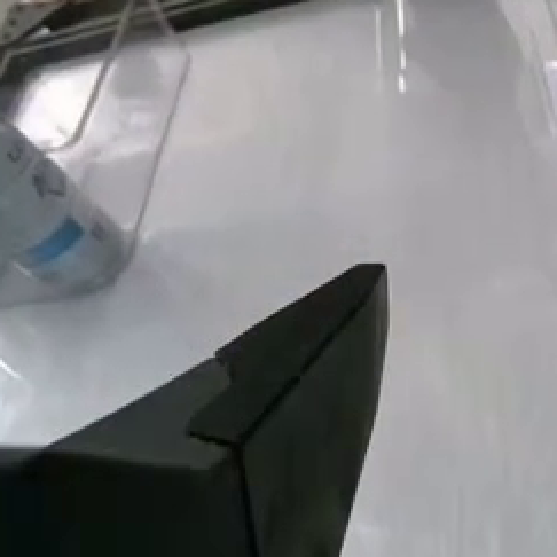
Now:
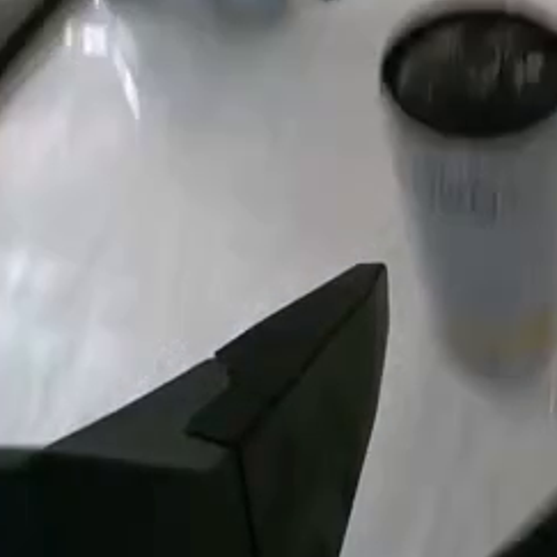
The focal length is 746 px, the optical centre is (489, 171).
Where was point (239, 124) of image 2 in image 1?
[104, 394]
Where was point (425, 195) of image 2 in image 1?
hidden
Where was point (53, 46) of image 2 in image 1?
out of view
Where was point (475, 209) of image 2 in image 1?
hidden
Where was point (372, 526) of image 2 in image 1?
out of view
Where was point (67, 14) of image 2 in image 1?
out of view
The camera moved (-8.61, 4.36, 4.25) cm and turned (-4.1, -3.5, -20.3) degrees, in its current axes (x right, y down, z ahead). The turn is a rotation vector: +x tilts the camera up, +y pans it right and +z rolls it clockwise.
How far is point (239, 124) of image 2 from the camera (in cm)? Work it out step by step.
Match in image 1: (104, 394)
Lens distortion: small
With the camera's turn undone = (104, 394) rotated by (4.1, 3.5, 20.3) degrees = (122, 200)
Shift in x = 122 - 239 = -117 px
Pixels from centre = 122 - 489 = -367 px
Depth = (focal length × move right - pixels from centre × move ahead) / shift = (746 × (-8.61) - (-367) × 4.25) / (-117) = (-6423.06 - (-1559.75)) / (-117) = -4863.31 / (-117) = 41.6 cm
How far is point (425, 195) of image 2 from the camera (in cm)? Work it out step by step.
Match in image 1: hidden, so can't triangulate
Depth by eye ≈ 20.2 cm
